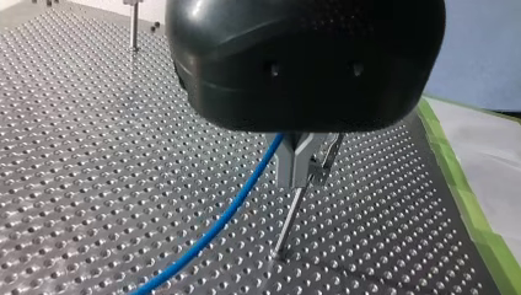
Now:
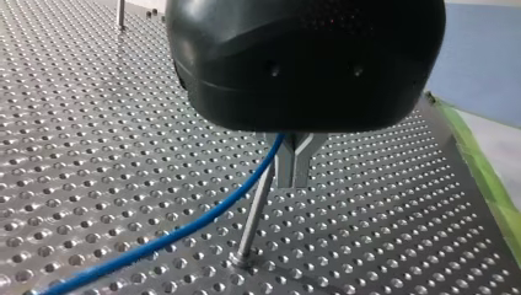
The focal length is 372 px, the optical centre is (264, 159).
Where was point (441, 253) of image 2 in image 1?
[415, 234]
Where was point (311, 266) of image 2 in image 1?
[325, 253]
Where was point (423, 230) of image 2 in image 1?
[401, 217]
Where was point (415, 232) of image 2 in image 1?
[395, 219]
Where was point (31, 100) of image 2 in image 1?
[91, 137]
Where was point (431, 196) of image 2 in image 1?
[407, 186]
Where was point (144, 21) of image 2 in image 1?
[151, 37]
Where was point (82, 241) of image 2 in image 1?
[171, 252]
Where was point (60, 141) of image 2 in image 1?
[127, 173]
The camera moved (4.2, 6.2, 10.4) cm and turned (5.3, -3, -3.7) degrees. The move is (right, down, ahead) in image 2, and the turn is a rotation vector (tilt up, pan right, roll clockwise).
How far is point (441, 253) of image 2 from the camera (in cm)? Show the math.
Match in image 1: (415, 234)
Lens distortion: small
With the camera's turn undone = (415, 234) rotated by (-5.3, 3, 3.7) degrees = (436, 284)
Disparity in y = 284 − 253 = 31 px
Pixels from centre = 284 − 159 = 125 px
Depth = (focal length × move down − pixels from centre × move ahead) / disparity = (372 × 6.2 − 125 × 10.4) / 31 = (2306.4 − 1300) / 31 = 1006.4 / 31 = 32.5 cm
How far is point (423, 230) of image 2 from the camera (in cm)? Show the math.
Match in image 1: (401, 217)
Lens distortion: small
With the camera's turn undone = (401, 217) rotated by (-5.3, 3, 3.7) degrees = (421, 264)
Disparity in y = 264 − 230 = 34 px
Pixels from centre = 264 − 159 = 105 px
Depth = (focal length × move down − pixels from centre × move ahead) / disparity = (372 × 6.2 − 105 × 10.4) / 34 = (2306.4 − 1092) / 34 = 1214.4 / 34 = 35.7 cm
